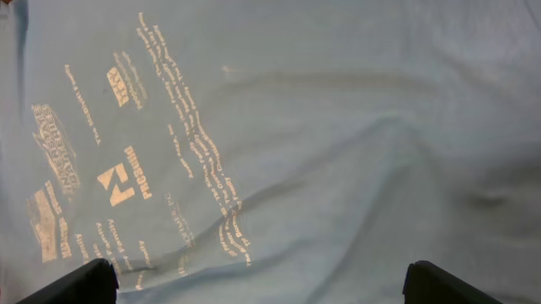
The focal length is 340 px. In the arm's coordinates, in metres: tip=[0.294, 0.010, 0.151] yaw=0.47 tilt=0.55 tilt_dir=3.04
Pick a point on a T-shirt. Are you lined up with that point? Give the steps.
T-shirt: pixel (264, 130)
Going straight down, the gripper lands at: (367, 174)
Gap right in the image ≈ -0.081 m
Gap up in the image ≈ 0.026 m
Image right, in the arm's axes = (cos(yaw), sin(yaw)) = (cos(0.47), sin(0.47)) = (0.892, 0.453)
Image up, in the arm's axes = (-sin(yaw), cos(yaw)) = (-0.453, 0.892)
Move = gap right · image right + gap up · image up = -0.081 · (0.892, 0.453) + 0.026 · (-0.453, 0.892) = (-0.084, -0.014) m
New position = tip + move = (0.294, 0.010) + (-0.084, -0.014) = (0.210, -0.004) m
Length of the move = √((-0.084)² + (-0.014)²) = 0.085 m
Lined up (within 0.02 m)? 0.085 ≥ 0.02, so no
